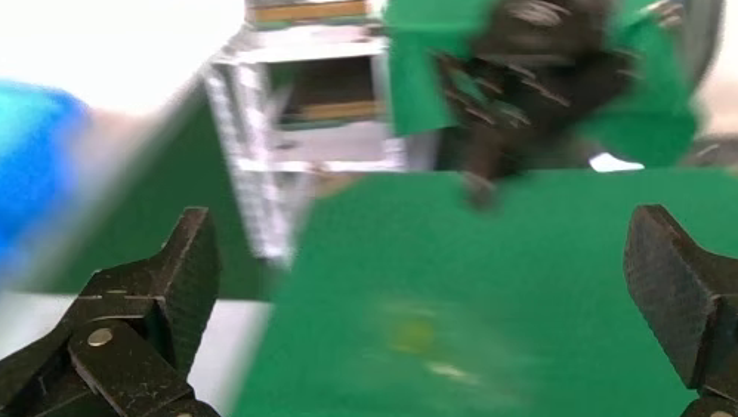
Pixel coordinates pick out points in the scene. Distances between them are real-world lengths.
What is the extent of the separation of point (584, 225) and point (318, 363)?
1.140 feet

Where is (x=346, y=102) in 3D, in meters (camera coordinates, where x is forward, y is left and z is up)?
(2.054, 0.071, 0.339)

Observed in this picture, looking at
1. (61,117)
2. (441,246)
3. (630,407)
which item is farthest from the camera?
(441,246)

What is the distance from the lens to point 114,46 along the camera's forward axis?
575 mm

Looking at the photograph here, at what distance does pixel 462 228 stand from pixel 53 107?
1.629ft

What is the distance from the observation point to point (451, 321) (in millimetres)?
664

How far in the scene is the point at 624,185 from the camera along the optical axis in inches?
31.48

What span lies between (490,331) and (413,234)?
0.572 ft

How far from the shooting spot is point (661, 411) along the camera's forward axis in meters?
0.553

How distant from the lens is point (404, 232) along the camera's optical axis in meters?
0.783

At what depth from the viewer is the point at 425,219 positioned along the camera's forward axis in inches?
31.44

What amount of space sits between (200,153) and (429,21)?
1.720 metres

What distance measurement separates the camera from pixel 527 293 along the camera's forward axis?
2.233 feet

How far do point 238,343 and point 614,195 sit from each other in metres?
0.518

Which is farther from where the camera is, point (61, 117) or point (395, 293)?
point (395, 293)

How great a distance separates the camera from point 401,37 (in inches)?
55.04

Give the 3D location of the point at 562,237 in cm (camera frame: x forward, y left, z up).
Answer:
(74.1, -22.3, -3.3)

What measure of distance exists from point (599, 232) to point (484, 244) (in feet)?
0.436

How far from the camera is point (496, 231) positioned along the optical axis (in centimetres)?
76.2

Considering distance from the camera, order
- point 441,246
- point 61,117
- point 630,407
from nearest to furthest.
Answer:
point 61,117, point 630,407, point 441,246

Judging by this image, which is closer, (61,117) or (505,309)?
(61,117)

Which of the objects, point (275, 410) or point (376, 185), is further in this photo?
point (376, 185)

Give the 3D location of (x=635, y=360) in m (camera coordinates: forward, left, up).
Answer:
(0.597, -0.247, -0.140)
